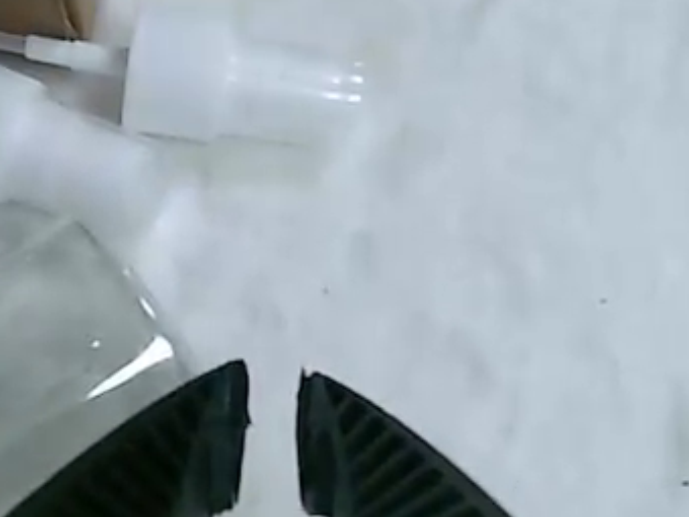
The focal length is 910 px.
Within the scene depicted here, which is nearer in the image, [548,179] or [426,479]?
[426,479]

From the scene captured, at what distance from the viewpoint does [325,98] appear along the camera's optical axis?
0.172m

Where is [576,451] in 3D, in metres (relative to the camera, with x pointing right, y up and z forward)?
(0.041, -0.034, 0.163)

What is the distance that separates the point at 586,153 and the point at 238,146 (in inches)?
2.74

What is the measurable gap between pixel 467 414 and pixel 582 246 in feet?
0.136

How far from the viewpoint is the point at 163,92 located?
15.7 cm

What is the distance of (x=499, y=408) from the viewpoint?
0.538 feet

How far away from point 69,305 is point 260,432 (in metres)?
0.040

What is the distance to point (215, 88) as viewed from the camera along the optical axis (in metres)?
0.160

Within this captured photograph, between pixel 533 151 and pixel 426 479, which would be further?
pixel 533 151

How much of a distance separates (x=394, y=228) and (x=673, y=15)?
0.082 m

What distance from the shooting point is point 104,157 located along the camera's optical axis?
6.21 inches

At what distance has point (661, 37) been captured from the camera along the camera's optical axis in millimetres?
199

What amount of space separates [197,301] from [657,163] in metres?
0.096

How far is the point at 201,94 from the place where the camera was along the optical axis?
15.9 cm

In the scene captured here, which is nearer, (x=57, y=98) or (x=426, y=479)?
(x=426, y=479)

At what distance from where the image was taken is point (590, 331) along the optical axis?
0.564 feet

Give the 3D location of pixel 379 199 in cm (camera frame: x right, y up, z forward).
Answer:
(0.7, 1.1, 17.5)

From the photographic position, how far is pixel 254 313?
163 mm

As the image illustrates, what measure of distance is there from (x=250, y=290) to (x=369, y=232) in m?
0.026

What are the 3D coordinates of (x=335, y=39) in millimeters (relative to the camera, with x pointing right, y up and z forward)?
(-2, 44, 186)
